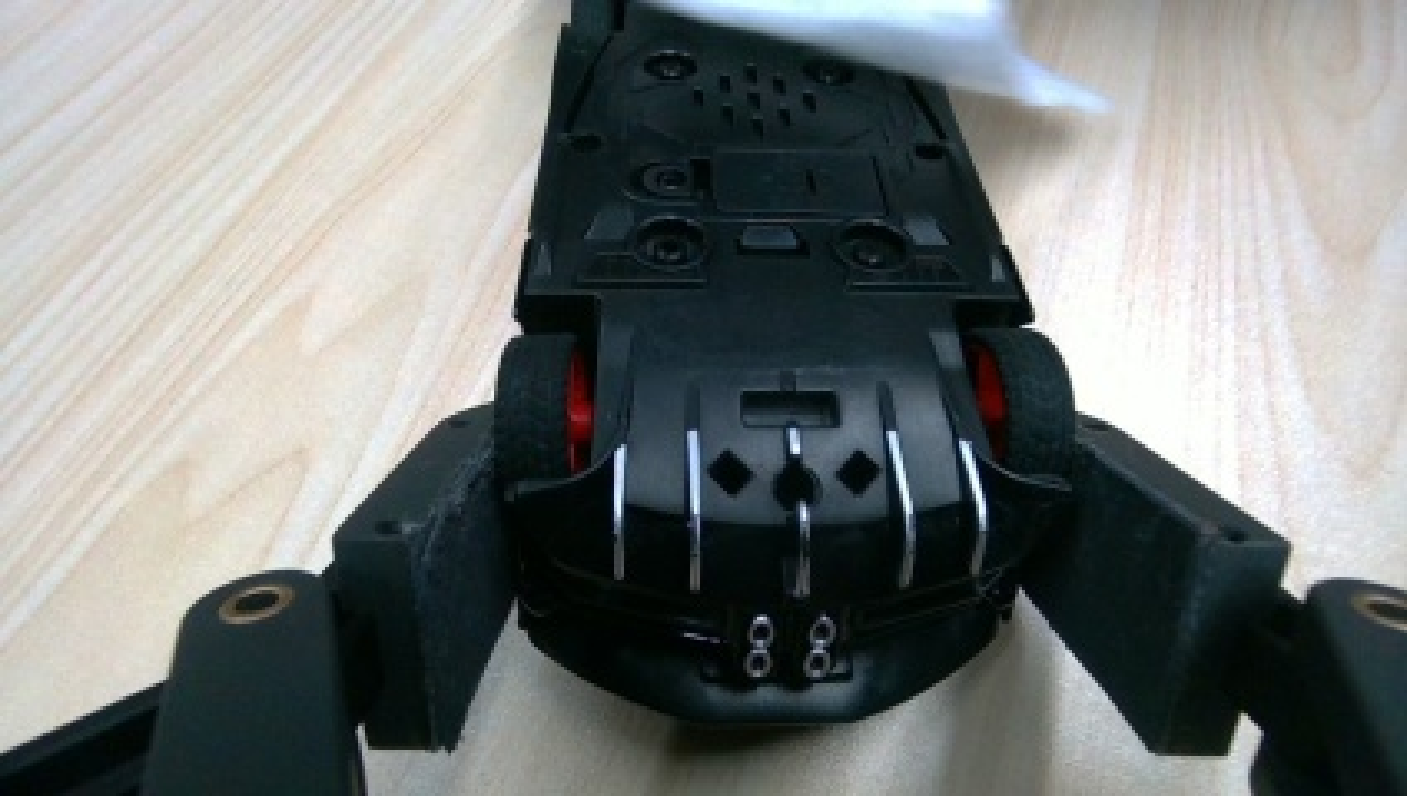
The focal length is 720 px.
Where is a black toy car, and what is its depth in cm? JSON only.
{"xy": [784, 419], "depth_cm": 7.3}
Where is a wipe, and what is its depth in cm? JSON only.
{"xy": [934, 41], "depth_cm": 10.6}
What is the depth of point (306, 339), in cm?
14.6
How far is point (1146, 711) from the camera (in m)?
0.07
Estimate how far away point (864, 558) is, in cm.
7.0
